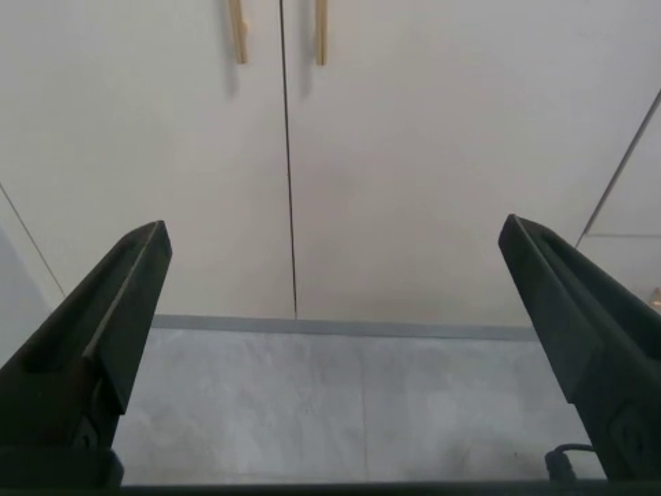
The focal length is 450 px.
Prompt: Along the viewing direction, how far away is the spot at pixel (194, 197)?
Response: Approx. 572 millimetres

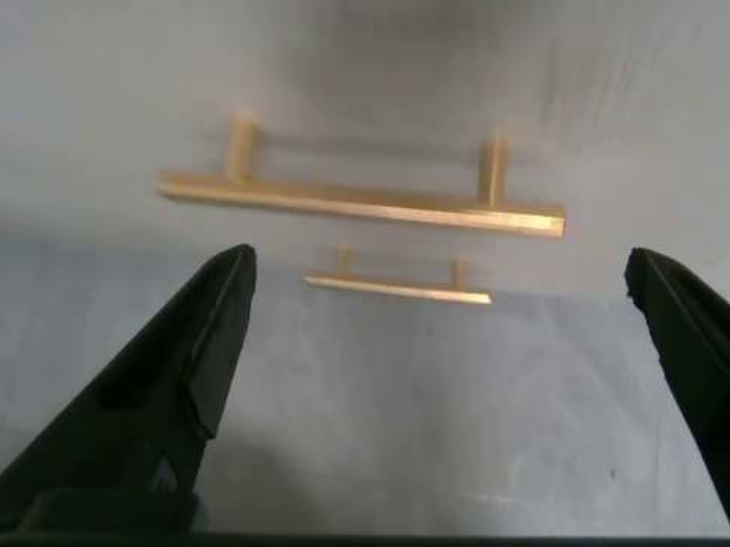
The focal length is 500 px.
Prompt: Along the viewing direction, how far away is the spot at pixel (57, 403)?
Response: Approx. 617 millimetres

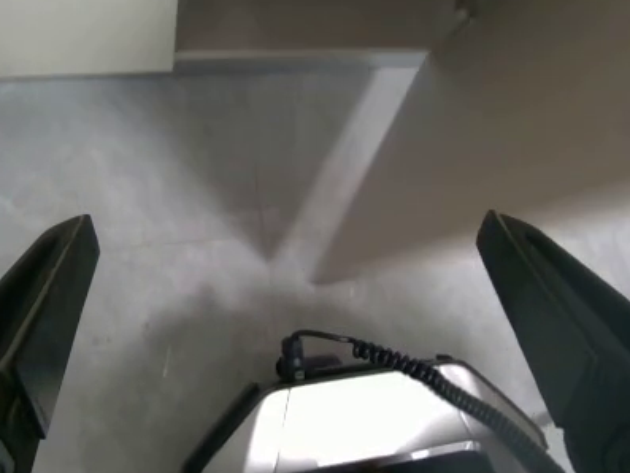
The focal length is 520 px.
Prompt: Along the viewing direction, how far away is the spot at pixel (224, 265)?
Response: Approx. 775 millimetres

